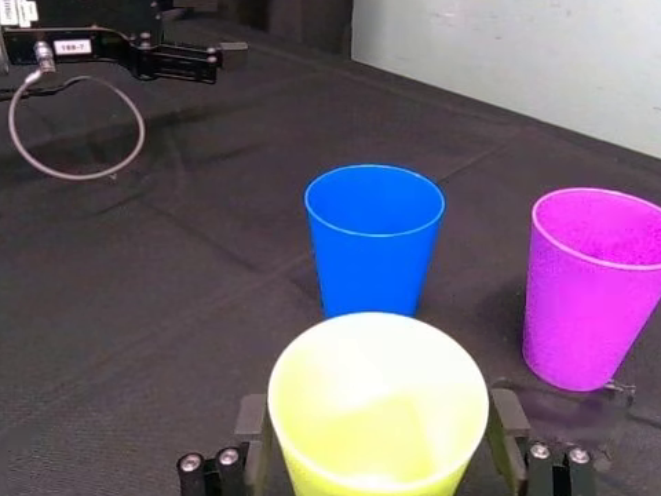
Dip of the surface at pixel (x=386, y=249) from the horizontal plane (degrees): 83°
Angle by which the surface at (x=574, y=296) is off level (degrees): 83°
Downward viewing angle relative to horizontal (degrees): 36°
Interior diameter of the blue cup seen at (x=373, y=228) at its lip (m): 0.063 m
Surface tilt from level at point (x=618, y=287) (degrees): 83°
